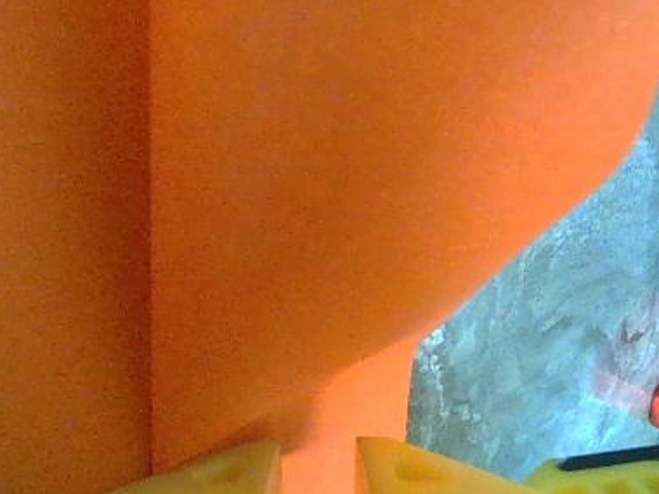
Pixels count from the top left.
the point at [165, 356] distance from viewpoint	7.5 cm.
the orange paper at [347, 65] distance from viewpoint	7.5 cm.
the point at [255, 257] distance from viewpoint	7.7 cm.
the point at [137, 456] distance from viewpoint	7.7 cm.
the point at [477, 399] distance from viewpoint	15.3 cm.
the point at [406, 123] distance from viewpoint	8.6 cm.
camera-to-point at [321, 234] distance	8.2 cm.
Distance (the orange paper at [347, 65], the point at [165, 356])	3.8 cm.
